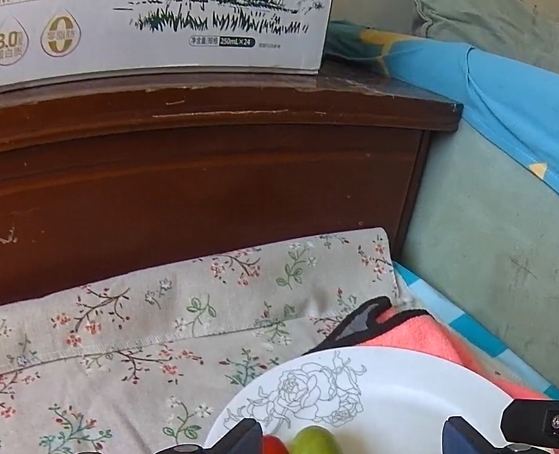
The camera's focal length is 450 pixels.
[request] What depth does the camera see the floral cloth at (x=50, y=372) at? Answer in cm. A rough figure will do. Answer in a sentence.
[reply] Measured from the camera, the floral cloth at (x=50, y=372) is 28 centimeters away.
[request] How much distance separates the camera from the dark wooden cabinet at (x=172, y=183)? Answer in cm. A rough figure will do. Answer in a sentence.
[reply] In this image, the depth of the dark wooden cabinet at (x=172, y=183) is roughly 34 centimeters.
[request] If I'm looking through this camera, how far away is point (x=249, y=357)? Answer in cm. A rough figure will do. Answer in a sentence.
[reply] The range from the camera to point (x=249, y=357) is 32 centimeters.
